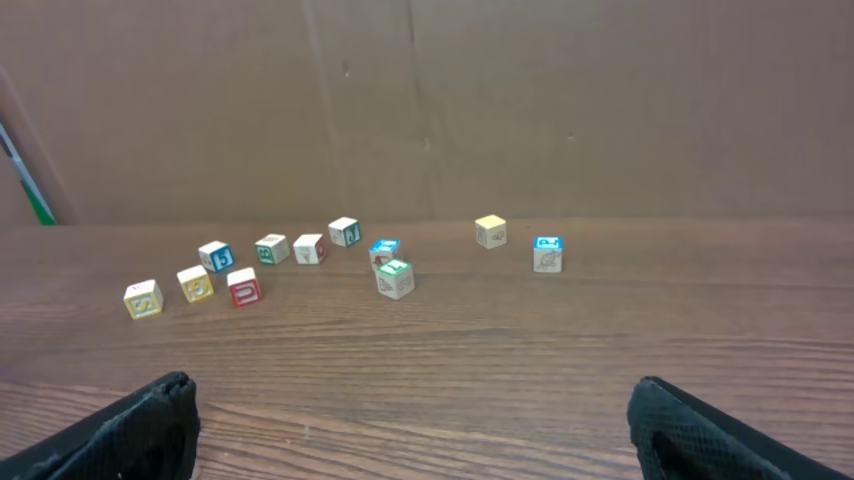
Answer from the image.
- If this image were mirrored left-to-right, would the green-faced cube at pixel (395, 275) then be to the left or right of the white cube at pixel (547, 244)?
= right
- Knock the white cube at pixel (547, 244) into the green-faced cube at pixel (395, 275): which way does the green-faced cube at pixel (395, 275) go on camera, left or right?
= left
